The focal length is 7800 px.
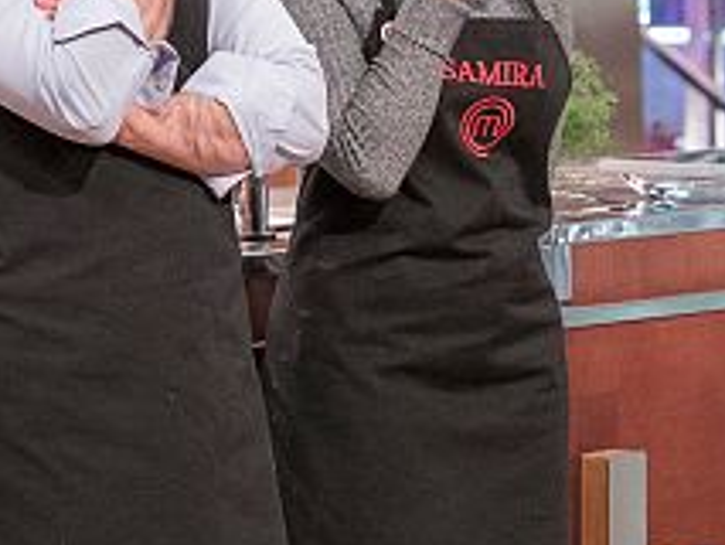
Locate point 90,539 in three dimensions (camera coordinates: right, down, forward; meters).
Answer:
(-0.22, 0.22, 6.30)

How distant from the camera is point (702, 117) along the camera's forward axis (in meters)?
22.8

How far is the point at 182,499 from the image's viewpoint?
6347 mm

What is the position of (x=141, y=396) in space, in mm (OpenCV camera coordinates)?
(-179, 100, 6305)

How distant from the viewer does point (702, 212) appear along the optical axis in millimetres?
8340

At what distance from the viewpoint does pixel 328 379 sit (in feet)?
23.4

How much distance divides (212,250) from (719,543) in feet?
6.61

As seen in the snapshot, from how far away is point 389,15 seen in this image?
284 inches

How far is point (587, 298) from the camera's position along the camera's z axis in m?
8.07

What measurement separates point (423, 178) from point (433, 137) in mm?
42

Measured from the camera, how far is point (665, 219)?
8242mm

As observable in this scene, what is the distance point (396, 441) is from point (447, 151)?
0.90 ft

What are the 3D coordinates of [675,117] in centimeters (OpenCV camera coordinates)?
(91, -45, 2271)

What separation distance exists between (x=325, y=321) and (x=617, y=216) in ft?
3.78

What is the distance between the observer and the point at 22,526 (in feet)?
20.7

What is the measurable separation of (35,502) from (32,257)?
0.20m

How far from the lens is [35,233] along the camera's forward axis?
6283 mm

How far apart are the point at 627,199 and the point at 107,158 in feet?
7.58
